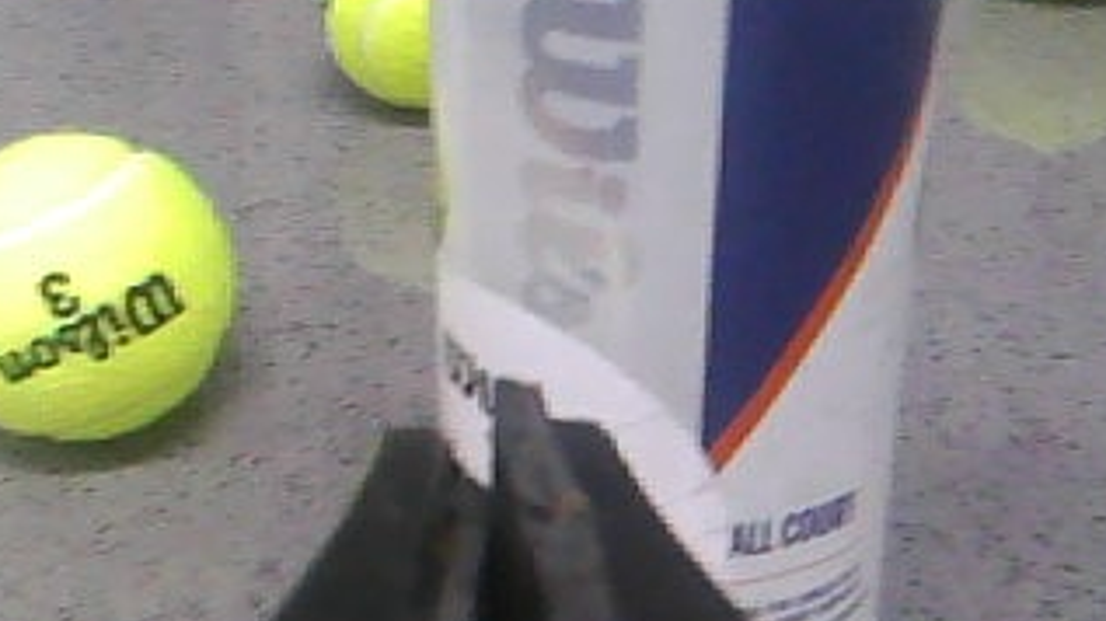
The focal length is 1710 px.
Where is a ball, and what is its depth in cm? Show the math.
Position in the image: (78, 263)
Edge pixels: (75, 134), (75, 437)
Span in pixels = 437 - 134 = 303 px
Physical span: about 6.5 cm
Distance from the camera = focal length * physical span / span in pixels = 1710 * 6.5 / 303 = 36.7 cm
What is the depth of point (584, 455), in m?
0.11
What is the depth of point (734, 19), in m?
0.21
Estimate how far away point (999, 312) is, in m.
0.43
